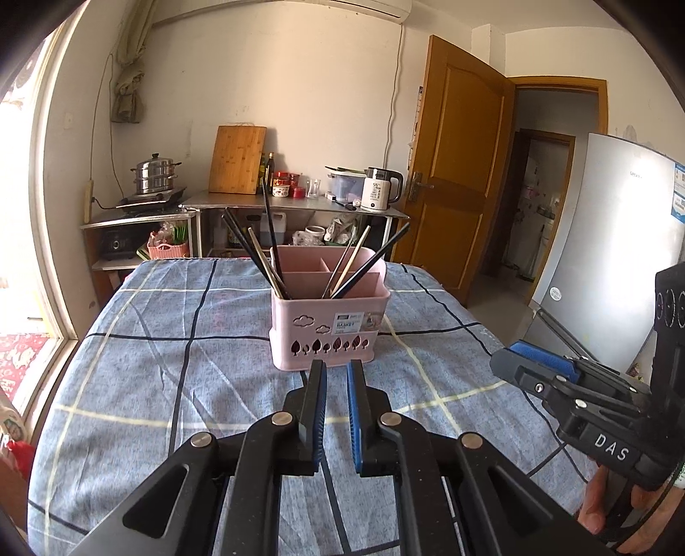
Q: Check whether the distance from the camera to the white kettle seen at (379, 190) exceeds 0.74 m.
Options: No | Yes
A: Yes
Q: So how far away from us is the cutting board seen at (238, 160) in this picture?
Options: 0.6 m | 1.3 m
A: 1.3 m
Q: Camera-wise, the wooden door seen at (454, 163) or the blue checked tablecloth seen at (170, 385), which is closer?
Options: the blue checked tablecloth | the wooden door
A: the blue checked tablecloth
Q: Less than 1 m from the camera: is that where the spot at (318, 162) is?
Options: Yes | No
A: No
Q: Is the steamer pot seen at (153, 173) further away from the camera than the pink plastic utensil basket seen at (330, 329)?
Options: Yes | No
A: Yes
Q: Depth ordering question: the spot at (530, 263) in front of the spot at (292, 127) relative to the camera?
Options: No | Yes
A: No
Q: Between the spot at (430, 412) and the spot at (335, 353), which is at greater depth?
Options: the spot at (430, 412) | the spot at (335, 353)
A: the spot at (335, 353)
